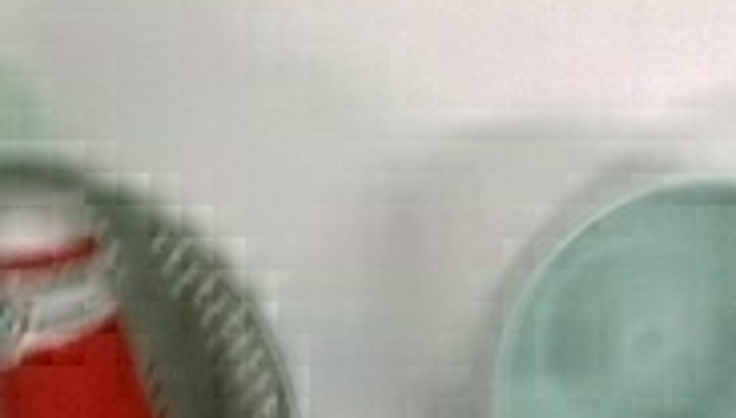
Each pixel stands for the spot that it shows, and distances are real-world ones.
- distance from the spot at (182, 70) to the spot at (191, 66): 0.3 cm
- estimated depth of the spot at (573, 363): 42.0 cm
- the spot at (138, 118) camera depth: 43.4 cm
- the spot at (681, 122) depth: 43.8 cm
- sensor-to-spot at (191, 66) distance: 43.7 cm
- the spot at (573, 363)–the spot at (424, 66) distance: 11.6 cm
